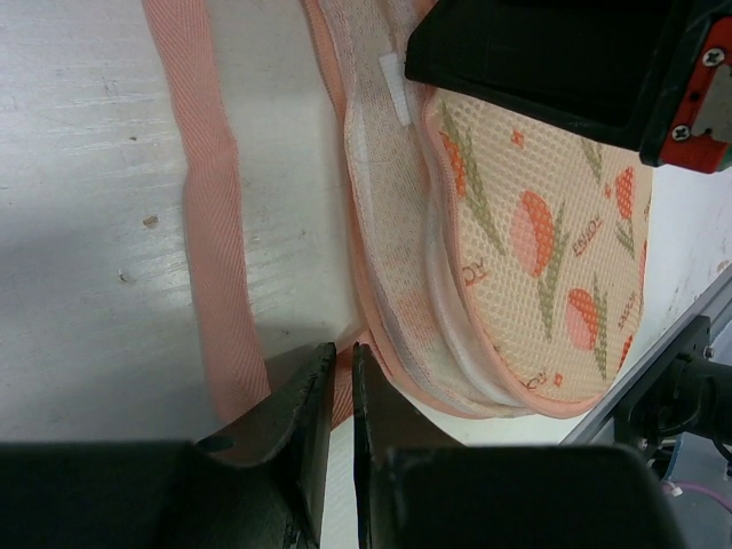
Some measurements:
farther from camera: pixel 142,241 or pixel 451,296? pixel 451,296
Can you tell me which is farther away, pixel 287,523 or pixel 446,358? pixel 446,358
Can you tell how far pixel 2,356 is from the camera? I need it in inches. 3.7
